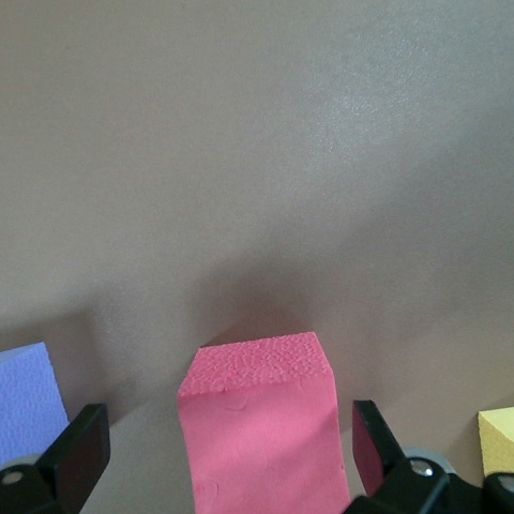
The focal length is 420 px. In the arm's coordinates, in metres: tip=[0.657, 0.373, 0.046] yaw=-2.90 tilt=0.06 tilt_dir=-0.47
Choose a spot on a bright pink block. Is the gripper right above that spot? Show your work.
Bright pink block: at (257, 401)
Going straight down, the gripper lands at: (231, 409)
Error right in the picture ≈ 0.010 m
Error up in the picture ≈ 0.009 m
Picture right, in the arm's axes = (cos(yaw), sin(yaw)) = (cos(-2.90), sin(-2.90)) = (-0.971, -0.239)
Picture up, in the arm's axes = (-sin(yaw), cos(yaw)) = (0.239, -0.971)
Move = error right × picture right + error up × picture up = 0.010 × (-0.971, -0.239) + 0.009 × (0.239, -0.971) = (-0.008, -0.011) m
New position = tip + move = (0.657, 0.373) + (-0.008, -0.011) = (0.649, 0.362) m
Distance to move = √((-0.008)² + (-0.011)²) = 0.014 m
Lined up (within 0.02 m)? 0.014 < 0.02, so yes
